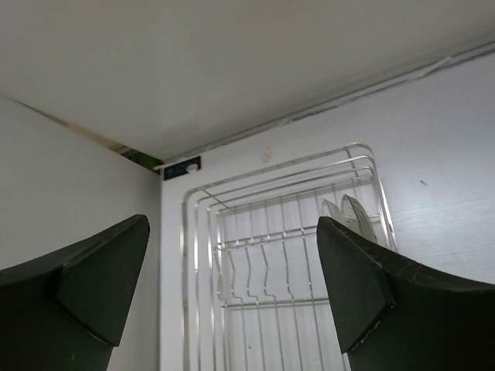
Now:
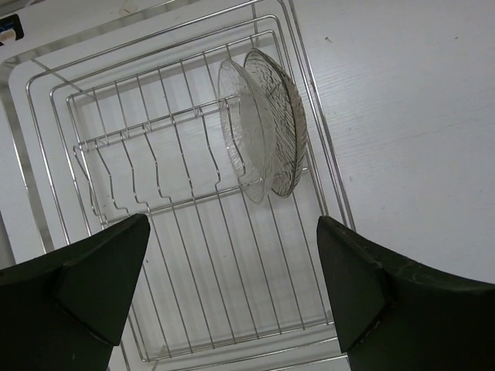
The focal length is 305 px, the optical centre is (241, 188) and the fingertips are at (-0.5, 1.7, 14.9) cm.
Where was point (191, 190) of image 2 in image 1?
[290, 294]
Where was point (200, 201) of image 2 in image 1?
[298, 304]
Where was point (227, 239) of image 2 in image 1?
[317, 345]
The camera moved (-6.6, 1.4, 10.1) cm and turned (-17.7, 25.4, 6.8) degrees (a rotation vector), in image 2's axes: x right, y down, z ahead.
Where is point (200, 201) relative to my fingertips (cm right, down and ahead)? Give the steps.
Same point in image 1: (298, 304)
Lens distortion: small
Corrected for the turn = (298, 304) rotated by (17.7, -25.4, -6.8) degrees = (168, 205)
Disparity in x = 168 - 200 = -32 px
Pixels from centre = 168 - 241 = -73 px
Depth = (focal length · move right - pixels from centre · move ahead) / disparity = (305 · (-6.6) - (-73) · 10.1) / (-32) = (-2013 - (-737.3)) / (-32) = -1275.7 / (-32) = 39.9 cm
Right of the camera = (x - centre x) · depth / focal length = (200 - 241) · 39.9 / 305 = -5.4 cm
Down from the camera = (y - centre y) · depth / focal length = (201 - 188) · 39.9 / 305 = 1.7 cm
From the fingertips = (right, down, depth) - fingertips = (-5.4, 1.7, 39.9) - (-0.5, 1.7, 14.9) = (-4.9, 0.0, 25.0) cm
Between the fingers? no
